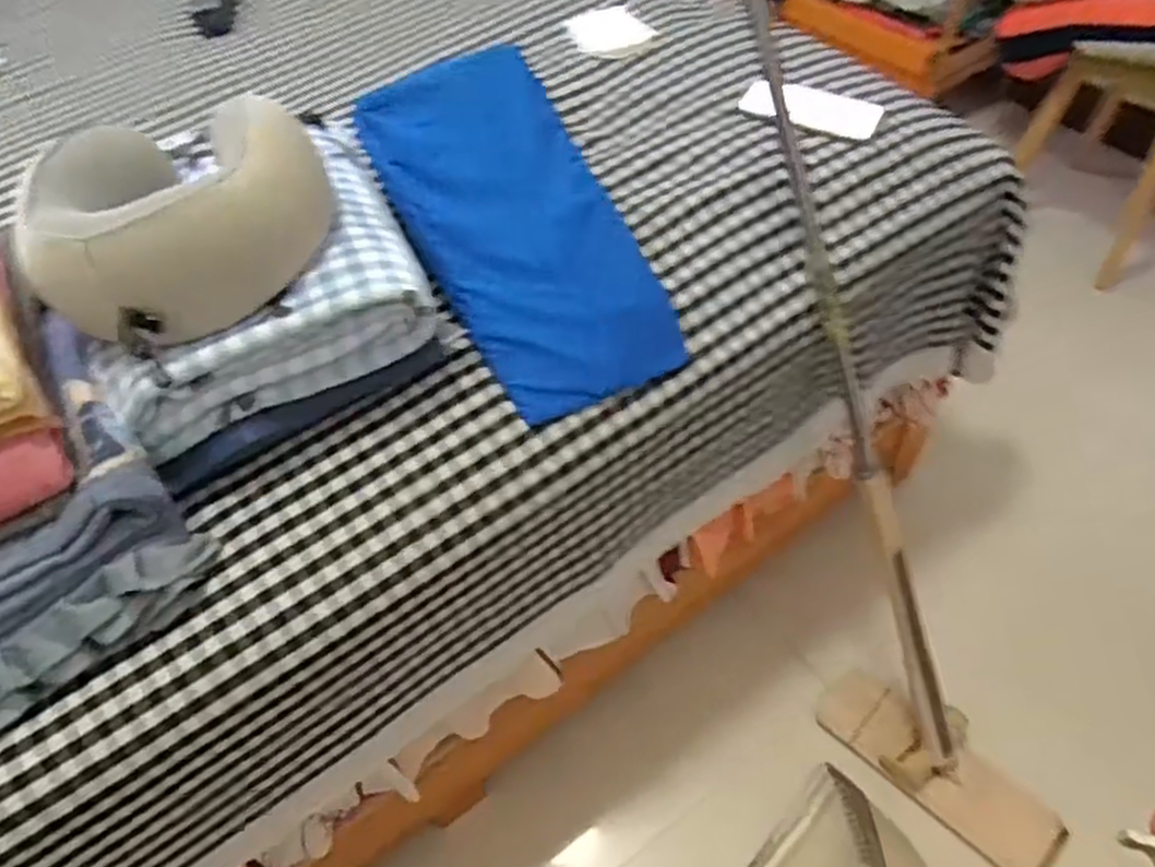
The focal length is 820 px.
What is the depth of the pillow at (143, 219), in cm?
75.6
